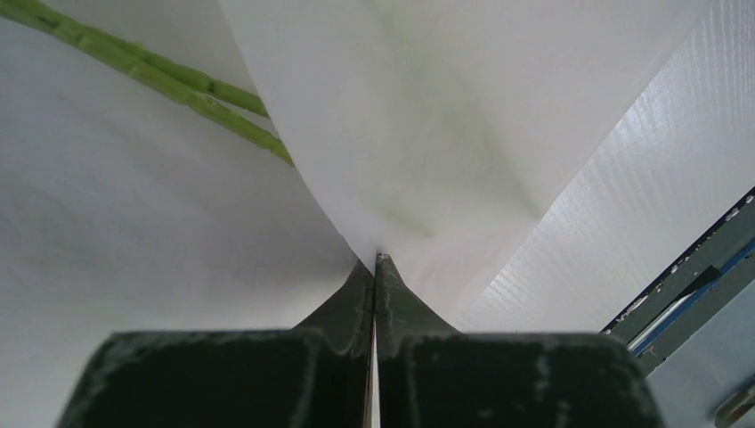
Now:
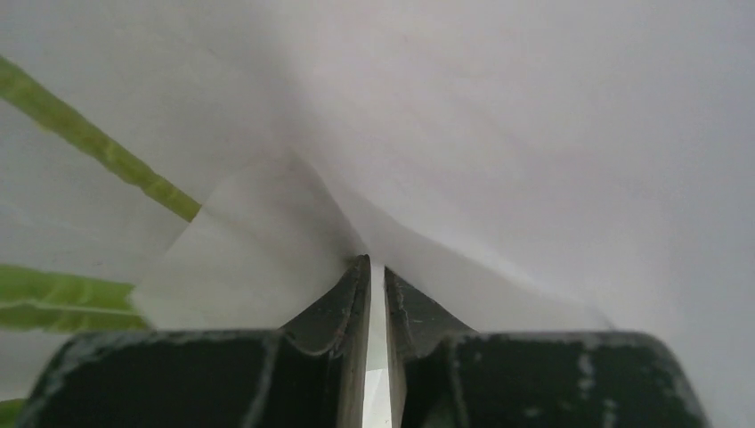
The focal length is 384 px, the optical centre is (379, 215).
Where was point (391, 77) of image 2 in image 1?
out of view
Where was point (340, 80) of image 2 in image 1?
out of view
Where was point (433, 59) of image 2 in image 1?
out of view
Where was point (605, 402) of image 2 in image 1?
on the gripper
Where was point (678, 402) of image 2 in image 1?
on the gripper
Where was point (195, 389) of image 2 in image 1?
on the gripper
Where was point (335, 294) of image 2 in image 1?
on the gripper
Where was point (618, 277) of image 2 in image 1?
out of view
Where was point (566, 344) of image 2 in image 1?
on the gripper
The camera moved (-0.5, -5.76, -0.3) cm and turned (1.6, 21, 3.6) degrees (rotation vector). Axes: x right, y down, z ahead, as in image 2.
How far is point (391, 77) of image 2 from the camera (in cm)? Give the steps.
In image 1: out of view, so can't triangulate
Depth ≈ 12.9 cm
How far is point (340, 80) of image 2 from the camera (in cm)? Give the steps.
In image 1: out of view, so can't triangulate
Depth ≈ 11.9 cm
